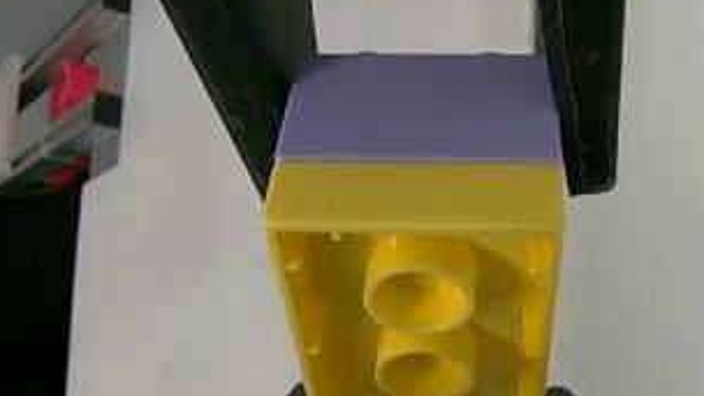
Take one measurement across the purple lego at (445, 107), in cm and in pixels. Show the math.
Physical size ≈ 3.1 cm
Opposite edges: (288, 106), (555, 109)
Apparent size = √((555 − 288)² + (109 − 106)²) = 267 px
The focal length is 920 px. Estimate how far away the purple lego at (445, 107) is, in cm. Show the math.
Distance from the camera = focal length × physical size / apparent size = 920 × 3.1 / 267 = 10.7 cm
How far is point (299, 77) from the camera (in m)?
0.11
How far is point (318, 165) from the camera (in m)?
0.10
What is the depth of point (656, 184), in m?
0.34
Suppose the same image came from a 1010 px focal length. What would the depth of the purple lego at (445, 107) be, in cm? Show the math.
Distance from the camera = focal length × physical size / apparent size = 1010 × 3.1 / 267 = 11.7 cm
